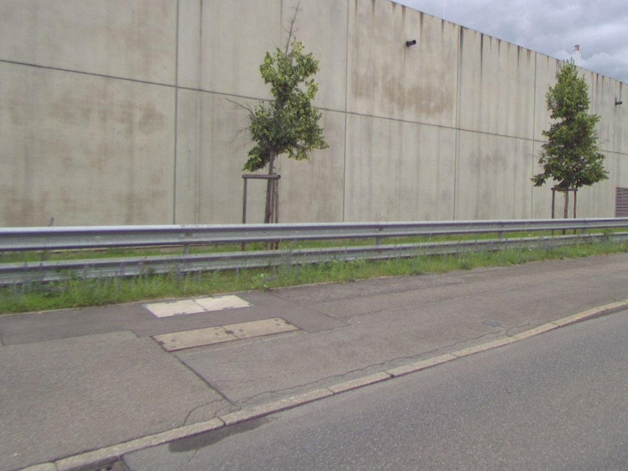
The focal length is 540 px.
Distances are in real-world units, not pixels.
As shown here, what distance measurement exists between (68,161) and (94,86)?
65.0 inches

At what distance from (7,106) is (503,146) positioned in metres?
16.6

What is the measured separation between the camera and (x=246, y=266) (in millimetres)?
9144

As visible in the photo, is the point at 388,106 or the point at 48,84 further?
the point at 388,106

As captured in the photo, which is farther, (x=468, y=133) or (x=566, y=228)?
(x=468, y=133)

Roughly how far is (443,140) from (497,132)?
326 centimetres

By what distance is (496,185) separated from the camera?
812 inches

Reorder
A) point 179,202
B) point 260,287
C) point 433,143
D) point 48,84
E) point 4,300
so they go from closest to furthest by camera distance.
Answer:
point 4,300, point 260,287, point 48,84, point 179,202, point 433,143

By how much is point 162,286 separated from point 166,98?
6.52 metres

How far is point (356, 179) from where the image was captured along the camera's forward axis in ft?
53.9

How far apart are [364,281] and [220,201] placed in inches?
236

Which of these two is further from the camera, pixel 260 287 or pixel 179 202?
pixel 179 202

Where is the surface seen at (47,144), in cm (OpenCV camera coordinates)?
(-543, -181, 1157)

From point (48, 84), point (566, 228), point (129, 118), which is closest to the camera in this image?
point (48, 84)

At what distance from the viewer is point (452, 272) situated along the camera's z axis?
10.1 m

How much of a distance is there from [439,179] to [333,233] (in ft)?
31.2

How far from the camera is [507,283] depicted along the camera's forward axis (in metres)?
9.03

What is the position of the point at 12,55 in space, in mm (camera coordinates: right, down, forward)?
(-5905, -3429, 11083)

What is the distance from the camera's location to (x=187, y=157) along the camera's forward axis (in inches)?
524

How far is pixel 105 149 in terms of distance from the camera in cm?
1223

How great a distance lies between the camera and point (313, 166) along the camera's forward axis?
15.5 m

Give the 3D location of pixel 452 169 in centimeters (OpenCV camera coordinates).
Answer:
(497, -229, 1900)

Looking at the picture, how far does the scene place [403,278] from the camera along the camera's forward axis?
9.36m
